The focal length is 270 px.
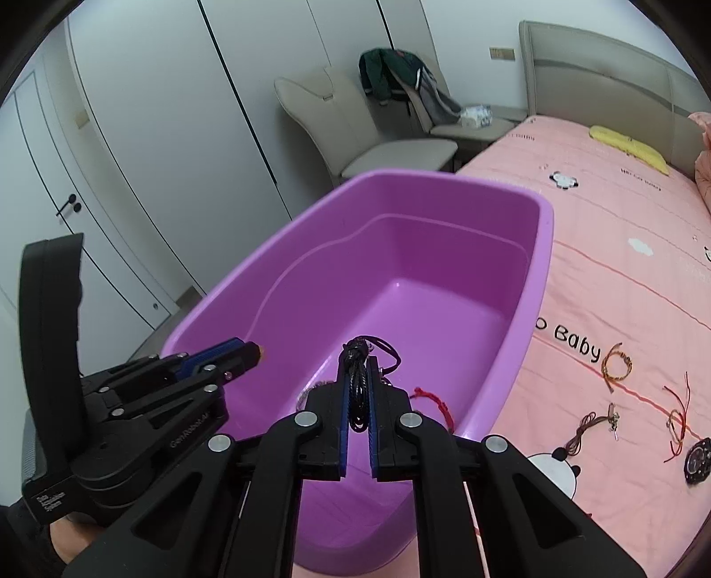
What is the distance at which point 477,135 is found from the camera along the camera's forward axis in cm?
96.2

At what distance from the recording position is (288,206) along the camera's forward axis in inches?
44.68

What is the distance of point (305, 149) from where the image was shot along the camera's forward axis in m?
1.05

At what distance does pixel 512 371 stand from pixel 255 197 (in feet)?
3.67

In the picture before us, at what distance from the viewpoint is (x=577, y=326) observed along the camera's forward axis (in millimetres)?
300

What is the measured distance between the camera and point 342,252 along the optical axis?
1.138 ft

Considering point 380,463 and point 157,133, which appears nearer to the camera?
point 380,463

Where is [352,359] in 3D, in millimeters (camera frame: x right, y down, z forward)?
(-2, 24, 118)

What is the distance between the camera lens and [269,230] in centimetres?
112.7

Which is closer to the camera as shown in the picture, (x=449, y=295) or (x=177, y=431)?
(x=177, y=431)

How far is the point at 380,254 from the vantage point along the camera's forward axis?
0.40 metres

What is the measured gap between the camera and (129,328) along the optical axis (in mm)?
1235

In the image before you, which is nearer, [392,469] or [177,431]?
[392,469]

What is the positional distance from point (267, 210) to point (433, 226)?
929 millimetres

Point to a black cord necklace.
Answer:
(357, 379)

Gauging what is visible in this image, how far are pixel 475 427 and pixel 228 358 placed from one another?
14.7cm

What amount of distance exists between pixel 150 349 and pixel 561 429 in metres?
1.83

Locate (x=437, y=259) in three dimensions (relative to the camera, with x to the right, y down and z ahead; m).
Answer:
(0.113, -0.061, 0.371)
